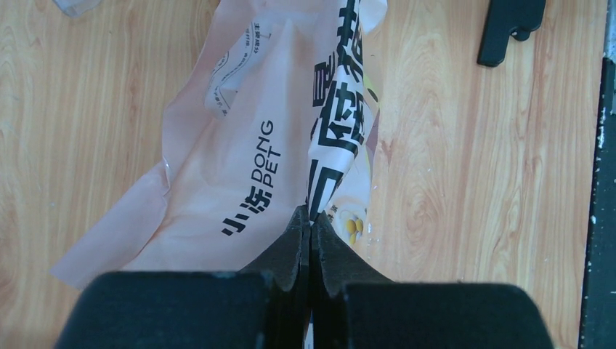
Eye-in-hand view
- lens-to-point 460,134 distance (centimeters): 29.8
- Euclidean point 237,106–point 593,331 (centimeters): 37.9
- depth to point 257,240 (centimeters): 14.1
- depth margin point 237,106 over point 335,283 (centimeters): 8.9
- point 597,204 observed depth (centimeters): 29.9
